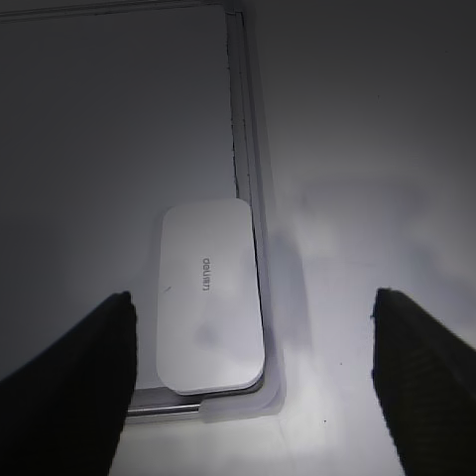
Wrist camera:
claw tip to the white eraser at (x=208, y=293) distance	17.3 cm
